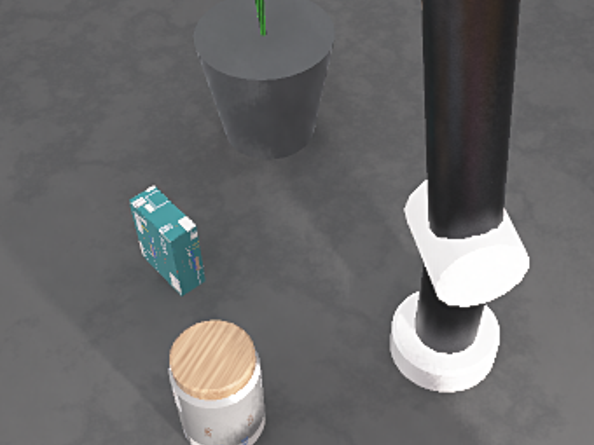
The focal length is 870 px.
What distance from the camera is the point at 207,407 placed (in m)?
0.661

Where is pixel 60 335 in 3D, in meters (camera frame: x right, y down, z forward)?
(-0.222, 0.107, 0.814)

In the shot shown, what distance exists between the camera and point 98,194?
932 millimetres

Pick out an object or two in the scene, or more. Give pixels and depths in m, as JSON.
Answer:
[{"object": "box", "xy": [168, 239], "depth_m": 0.779}, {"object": "jar", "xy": [217, 388], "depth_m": 0.650}]

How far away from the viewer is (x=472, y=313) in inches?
27.92

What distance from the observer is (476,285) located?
2.155ft

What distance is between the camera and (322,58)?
868 millimetres

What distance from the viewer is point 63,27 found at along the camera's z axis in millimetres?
1122

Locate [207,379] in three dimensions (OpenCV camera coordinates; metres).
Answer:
(-0.068, 0.119, 0.655)

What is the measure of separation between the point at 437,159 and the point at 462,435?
0.912ft

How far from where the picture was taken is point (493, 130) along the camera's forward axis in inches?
21.72

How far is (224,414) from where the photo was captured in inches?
26.40
